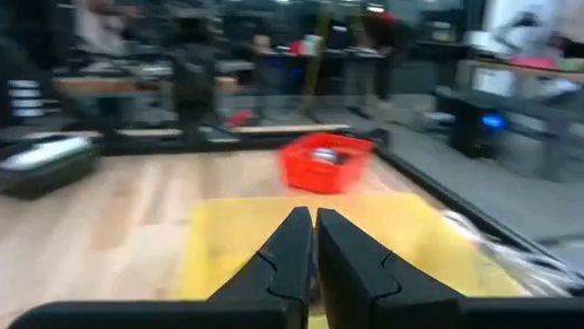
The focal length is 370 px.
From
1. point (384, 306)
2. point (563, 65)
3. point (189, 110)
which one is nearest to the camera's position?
point (384, 306)

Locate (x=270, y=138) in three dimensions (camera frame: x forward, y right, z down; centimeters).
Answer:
(78.8, -4.7, -5.6)

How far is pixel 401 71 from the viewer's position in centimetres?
457.5

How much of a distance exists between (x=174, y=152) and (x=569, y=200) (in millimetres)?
2910

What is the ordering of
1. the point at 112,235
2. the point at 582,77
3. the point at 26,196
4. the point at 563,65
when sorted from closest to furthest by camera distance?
the point at 112,235
the point at 26,196
the point at 582,77
the point at 563,65

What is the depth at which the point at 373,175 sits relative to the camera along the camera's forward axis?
64.9cm

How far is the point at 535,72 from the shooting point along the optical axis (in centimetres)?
285.8

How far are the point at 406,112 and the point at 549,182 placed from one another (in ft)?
6.608

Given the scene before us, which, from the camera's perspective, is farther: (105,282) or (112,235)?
(112,235)

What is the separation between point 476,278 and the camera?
35.8 cm

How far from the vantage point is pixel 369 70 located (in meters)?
4.509

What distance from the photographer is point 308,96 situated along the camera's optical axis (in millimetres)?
4475

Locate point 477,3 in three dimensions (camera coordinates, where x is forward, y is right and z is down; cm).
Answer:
(375.9, 189.4, -164.2)

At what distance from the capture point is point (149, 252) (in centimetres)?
41.0

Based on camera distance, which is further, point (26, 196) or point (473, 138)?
point (473, 138)

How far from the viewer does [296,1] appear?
160.56 inches

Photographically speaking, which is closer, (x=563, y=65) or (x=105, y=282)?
(x=105, y=282)

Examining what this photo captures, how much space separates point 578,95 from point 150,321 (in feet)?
11.415

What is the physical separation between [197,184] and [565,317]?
1.884ft

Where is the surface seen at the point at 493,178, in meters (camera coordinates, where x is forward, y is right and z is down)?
(2.905, 1.580, 0.105)

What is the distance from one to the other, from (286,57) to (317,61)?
39.4 cm

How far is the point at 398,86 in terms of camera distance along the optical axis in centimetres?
463.7

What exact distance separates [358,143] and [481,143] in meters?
3.055
